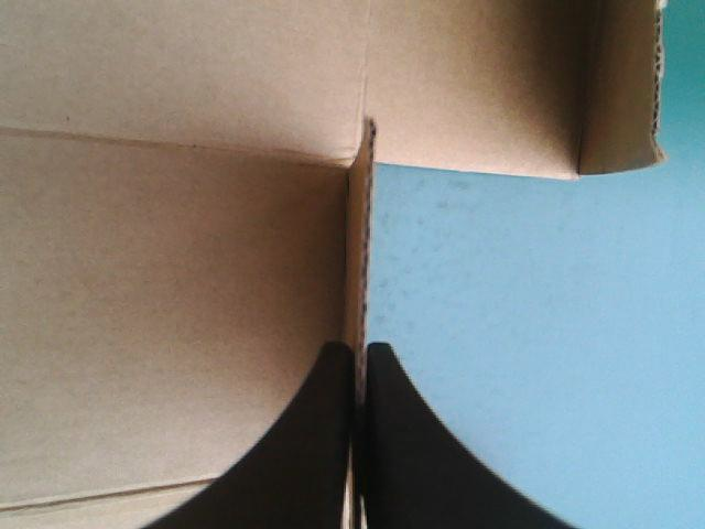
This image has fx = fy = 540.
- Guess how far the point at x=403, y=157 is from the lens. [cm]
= 19.9
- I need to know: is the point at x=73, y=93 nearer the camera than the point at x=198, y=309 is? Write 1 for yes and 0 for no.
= 1
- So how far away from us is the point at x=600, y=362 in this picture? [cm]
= 27.1
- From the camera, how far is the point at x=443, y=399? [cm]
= 22.9
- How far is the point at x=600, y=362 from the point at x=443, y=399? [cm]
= 9.5
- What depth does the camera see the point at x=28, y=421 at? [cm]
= 15.7
